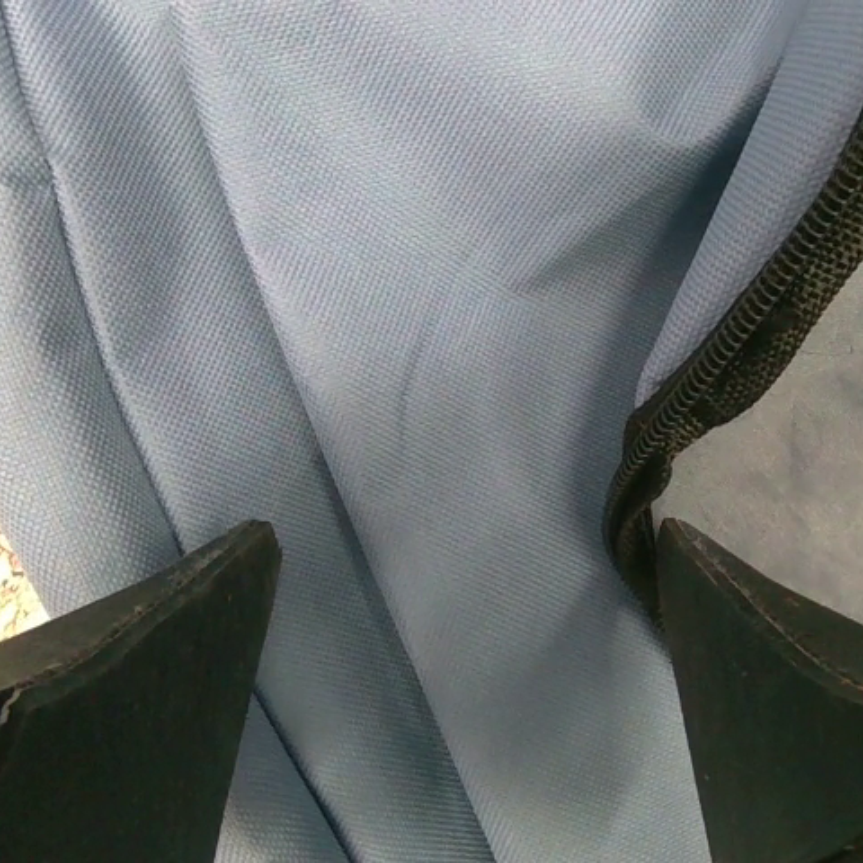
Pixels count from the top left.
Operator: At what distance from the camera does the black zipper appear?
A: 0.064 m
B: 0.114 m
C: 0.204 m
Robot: B
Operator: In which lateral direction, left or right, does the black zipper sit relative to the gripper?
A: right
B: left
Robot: A
